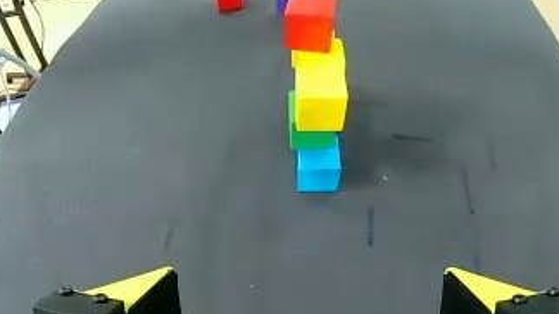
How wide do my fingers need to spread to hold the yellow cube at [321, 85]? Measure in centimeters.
3.0
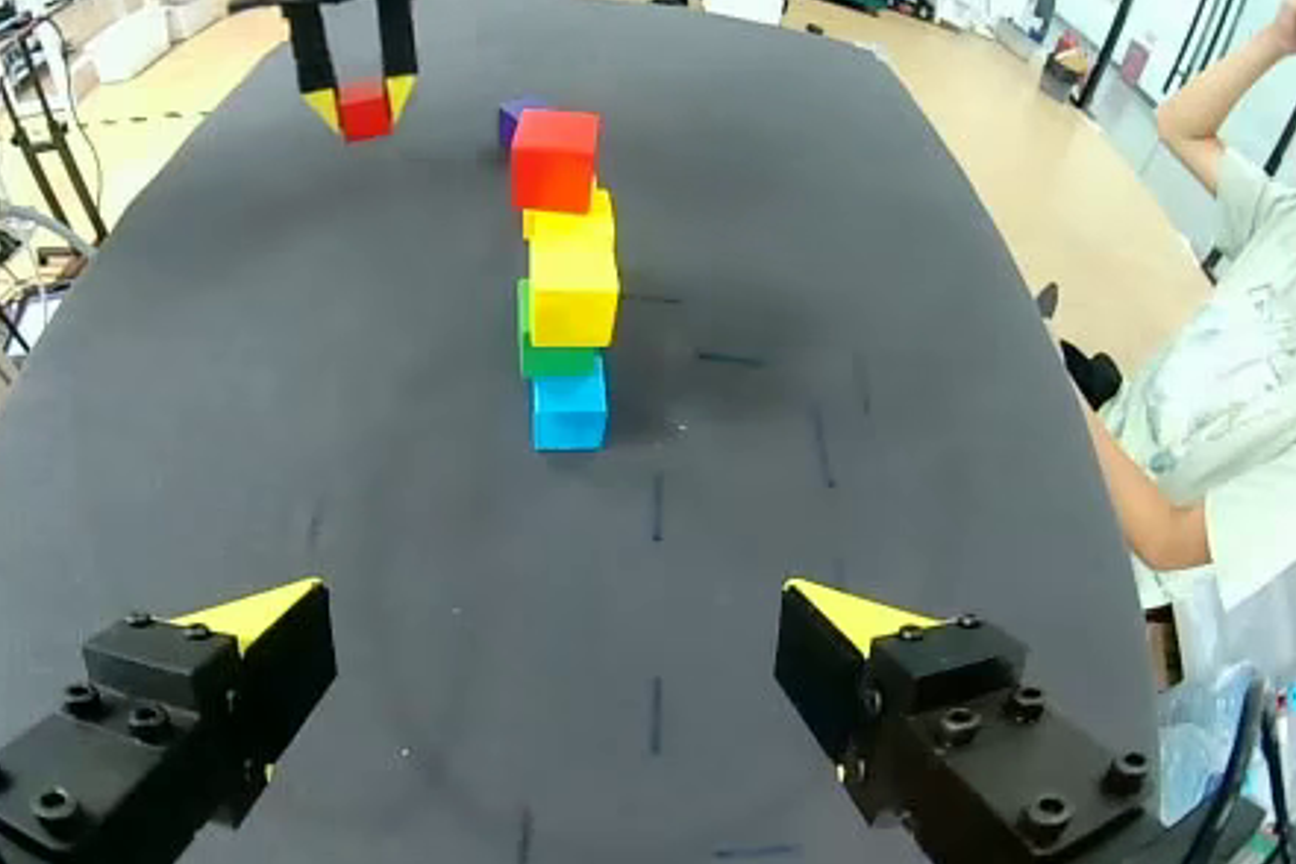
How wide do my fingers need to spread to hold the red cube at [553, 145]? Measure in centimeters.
3.1
